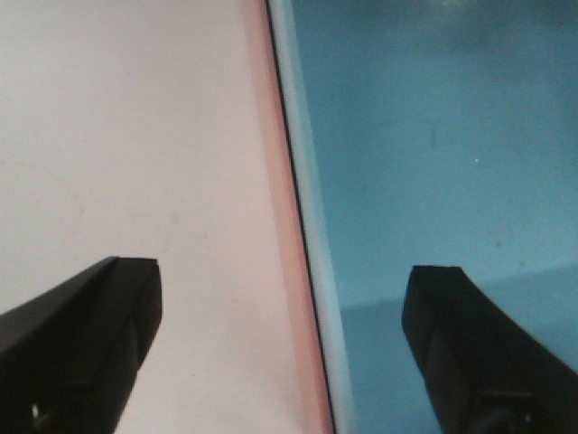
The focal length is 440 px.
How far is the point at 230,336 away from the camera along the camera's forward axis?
0.278m

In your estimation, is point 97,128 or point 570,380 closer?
point 570,380

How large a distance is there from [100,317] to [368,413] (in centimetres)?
19.2

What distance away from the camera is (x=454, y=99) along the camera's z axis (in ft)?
0.851

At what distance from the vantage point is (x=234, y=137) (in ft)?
0.937

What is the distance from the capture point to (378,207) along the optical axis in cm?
25.6

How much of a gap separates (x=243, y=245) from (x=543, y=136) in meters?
0.195

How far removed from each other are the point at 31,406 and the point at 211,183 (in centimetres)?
21.4

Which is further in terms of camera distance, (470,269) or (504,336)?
(470,269)

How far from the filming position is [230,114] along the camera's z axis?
0.286 metres

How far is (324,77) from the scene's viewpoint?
25.1 centimetres

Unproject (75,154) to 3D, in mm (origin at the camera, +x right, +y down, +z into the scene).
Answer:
(-124, -26, 274)

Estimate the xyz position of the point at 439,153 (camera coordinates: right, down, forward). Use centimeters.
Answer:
(9.2, -2.5, 25.6)

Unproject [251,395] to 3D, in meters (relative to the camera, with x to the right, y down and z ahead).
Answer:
(-0.017, 0.123, 0.278)

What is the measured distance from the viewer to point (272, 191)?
29.9 centimetres

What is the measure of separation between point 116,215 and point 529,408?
0.249 meters

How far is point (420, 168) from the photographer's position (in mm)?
254

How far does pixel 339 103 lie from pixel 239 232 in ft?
0.336

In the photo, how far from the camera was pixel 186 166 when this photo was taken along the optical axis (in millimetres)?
270

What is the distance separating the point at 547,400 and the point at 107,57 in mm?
281

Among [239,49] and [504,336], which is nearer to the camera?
[504,336]
